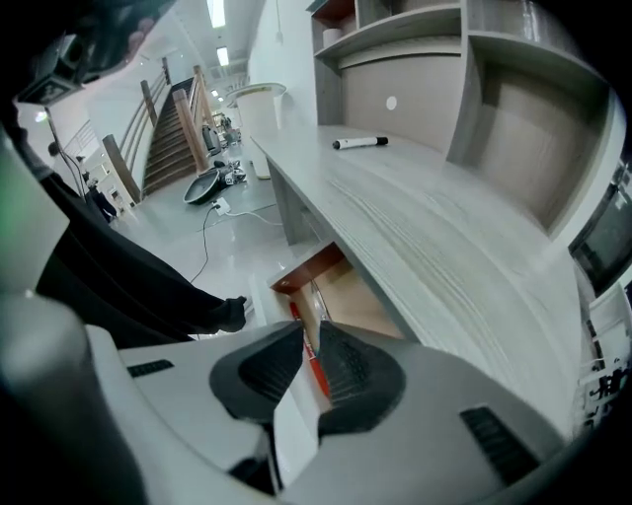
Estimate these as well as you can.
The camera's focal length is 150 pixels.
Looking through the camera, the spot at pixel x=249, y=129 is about 0.931 m away.
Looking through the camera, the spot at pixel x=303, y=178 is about 0.149 m away.
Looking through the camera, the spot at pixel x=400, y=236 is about 0.085 m away.
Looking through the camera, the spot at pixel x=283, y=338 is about 0.082 m away.
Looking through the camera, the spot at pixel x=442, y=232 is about 0.085 m away.
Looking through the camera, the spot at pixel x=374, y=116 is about 0.442 m away.
